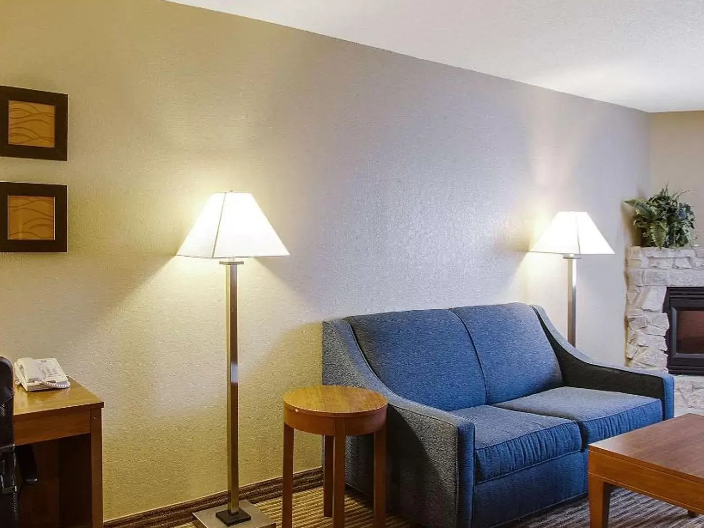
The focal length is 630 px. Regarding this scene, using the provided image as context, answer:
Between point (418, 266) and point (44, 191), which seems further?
point (418, 266)

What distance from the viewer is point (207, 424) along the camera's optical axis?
2.93m

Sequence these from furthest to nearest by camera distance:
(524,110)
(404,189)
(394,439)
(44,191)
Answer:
(524,110)
(404,189)
(394,439)
(44,191)

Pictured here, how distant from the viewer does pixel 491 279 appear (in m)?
4.21

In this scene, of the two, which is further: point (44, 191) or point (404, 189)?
point (404, 189)

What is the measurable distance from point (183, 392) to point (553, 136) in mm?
3180

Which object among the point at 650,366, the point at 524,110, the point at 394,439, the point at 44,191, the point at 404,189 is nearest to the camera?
the point at 44,191

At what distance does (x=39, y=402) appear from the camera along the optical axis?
2.02 metres

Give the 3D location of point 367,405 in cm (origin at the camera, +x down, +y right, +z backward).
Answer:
(59, 5, -267)

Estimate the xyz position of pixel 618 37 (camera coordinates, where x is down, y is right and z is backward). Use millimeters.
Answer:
(-1200, 1381, -3464)

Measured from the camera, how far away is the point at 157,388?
2.75 meters

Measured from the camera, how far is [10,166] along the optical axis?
2327 mm

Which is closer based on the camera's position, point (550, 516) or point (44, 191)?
point (44, 191)

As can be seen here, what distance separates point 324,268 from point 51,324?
140 cm

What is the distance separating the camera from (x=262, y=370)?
3096mm

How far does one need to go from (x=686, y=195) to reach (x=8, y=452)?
5374mm

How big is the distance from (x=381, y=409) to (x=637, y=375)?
173cm

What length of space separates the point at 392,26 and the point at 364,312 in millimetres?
1510

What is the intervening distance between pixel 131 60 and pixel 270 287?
125 cm

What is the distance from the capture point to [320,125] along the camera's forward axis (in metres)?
3.28

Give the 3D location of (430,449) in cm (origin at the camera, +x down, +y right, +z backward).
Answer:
(76, 31, -268)

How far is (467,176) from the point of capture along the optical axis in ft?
13.2

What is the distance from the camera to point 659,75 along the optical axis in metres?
4.26
